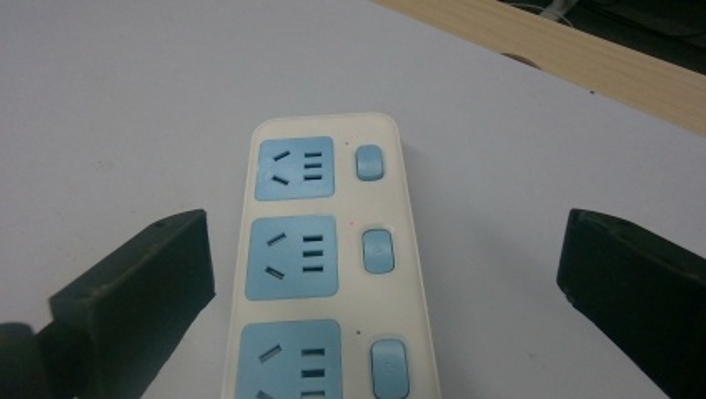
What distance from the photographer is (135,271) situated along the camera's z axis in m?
0.06

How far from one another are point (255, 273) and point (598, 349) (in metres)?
0.14

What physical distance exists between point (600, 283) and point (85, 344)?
9.9cm

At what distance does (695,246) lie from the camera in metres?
0.17

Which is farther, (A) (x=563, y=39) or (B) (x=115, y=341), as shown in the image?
(A) (x=563, y=39)

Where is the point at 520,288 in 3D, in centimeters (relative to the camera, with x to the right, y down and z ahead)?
(7.5, 4.0, 16.0)

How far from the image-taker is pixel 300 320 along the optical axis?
12.6 cm

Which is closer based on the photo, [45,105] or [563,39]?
[45,105]

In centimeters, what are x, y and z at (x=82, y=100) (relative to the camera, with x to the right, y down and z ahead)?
(-17.5, -6.4, 23.3)

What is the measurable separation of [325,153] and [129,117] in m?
0.14

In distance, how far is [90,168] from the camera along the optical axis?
202 mm

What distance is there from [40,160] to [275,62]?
15.1 centimetres

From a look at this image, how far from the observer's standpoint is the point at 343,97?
22.8 cm

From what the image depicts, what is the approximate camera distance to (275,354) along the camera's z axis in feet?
0.40

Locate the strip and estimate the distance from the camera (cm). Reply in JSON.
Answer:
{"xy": [325, 275], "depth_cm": 13.5}

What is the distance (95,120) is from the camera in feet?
0.73

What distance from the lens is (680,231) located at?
0.17 metres

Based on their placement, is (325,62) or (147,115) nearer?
(147,115)
